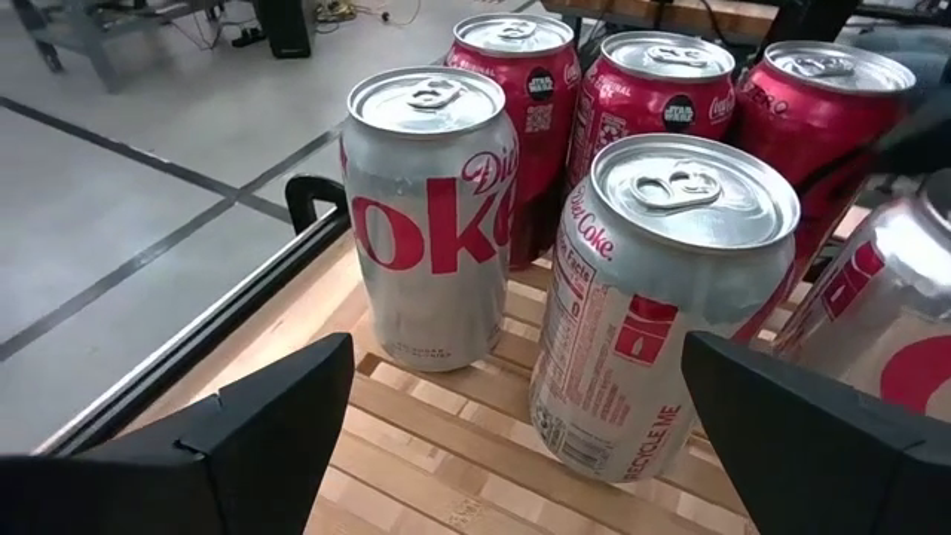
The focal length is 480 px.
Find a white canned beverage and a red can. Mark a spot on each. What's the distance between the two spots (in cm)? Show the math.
White canned beverage: pixel (681, 214), depth ≈ 12.5 cm
Red can: pixel (820, 91), depth ≈ 18.1 cm
Difference in the image plane ≈ 9.5 cm
Depth difference = 18.1 − 12.5 = 5.6 cm
Straight-line distance = √(difference in the image plane² + depth difference²) = √(9.5² + 5.6²) = 11.0 cm
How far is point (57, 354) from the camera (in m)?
1.434
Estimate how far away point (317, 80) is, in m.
2.868
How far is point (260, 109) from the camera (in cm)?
260.3
